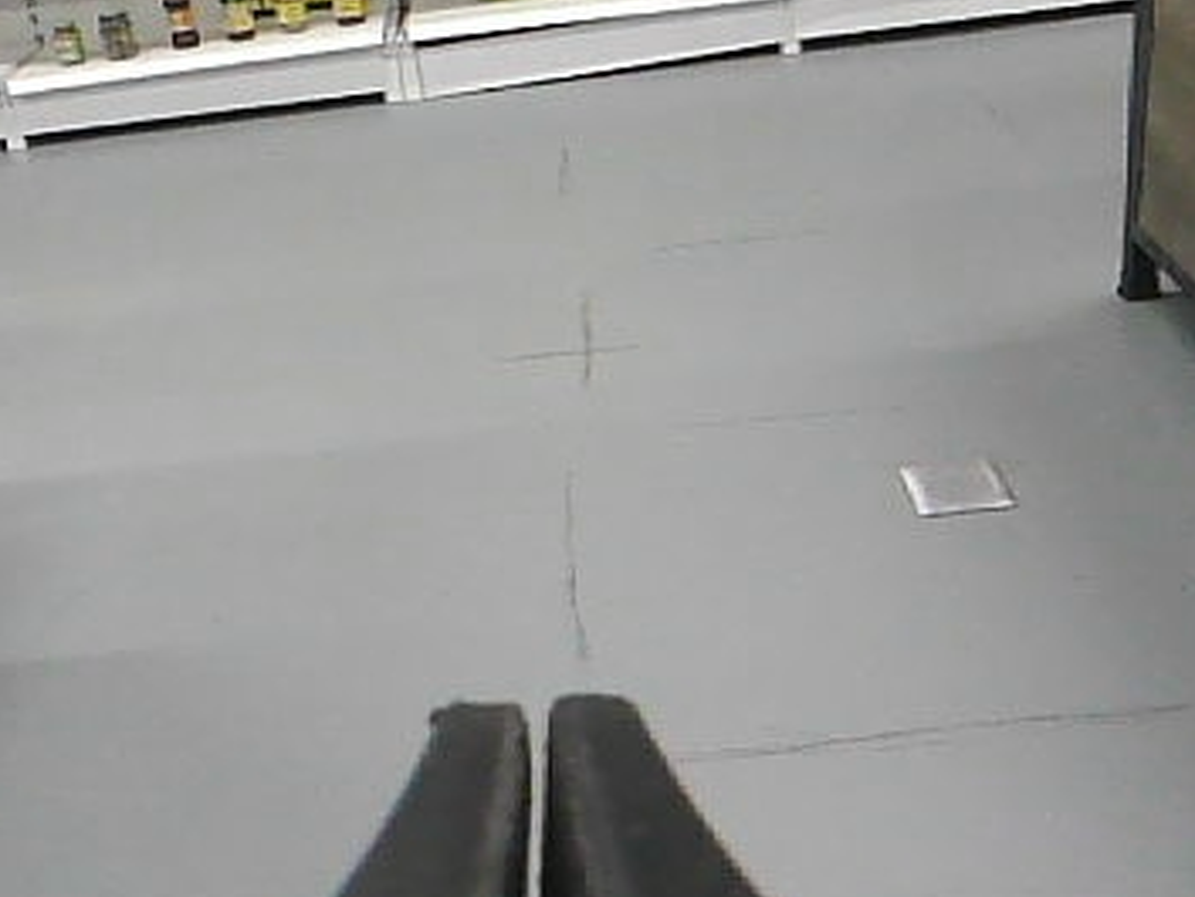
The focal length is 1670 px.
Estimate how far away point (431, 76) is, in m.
3.928
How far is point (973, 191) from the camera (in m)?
2.926
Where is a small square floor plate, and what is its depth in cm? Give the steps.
Position in the image: (963, 485)
Endpoints: (909, 492), (1007, 485)
Span in pixels = sqrt((1007 - 909)**2 + (492 - 485)**2) = 98 px
Physical span ~ 11.5 cm
Depth = focal length * physical span / span in pixels = 1670 * 11.5 / 98 = 196.0 cm
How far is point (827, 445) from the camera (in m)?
2.162
